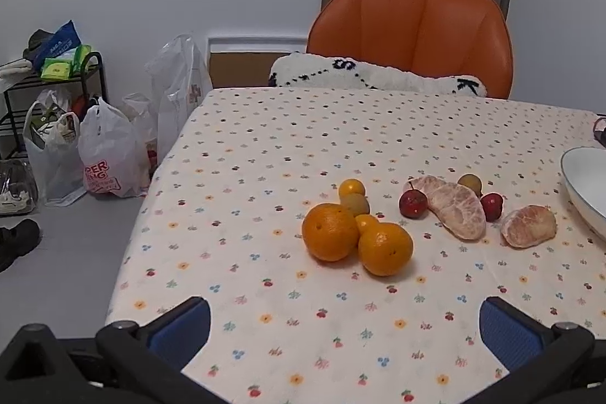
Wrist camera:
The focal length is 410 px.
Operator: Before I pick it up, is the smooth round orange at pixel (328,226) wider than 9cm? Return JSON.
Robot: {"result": false}
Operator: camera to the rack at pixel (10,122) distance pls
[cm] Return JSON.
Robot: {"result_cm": 153.0}
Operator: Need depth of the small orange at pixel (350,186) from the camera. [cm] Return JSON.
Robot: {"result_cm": 36.1}
